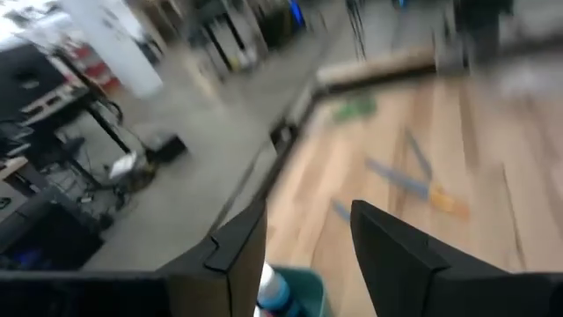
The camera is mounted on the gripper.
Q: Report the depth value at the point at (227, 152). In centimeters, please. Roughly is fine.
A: 277 cm.
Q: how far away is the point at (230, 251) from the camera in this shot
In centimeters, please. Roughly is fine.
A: 7 cm.
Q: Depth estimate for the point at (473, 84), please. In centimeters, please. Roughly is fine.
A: 53 cm.
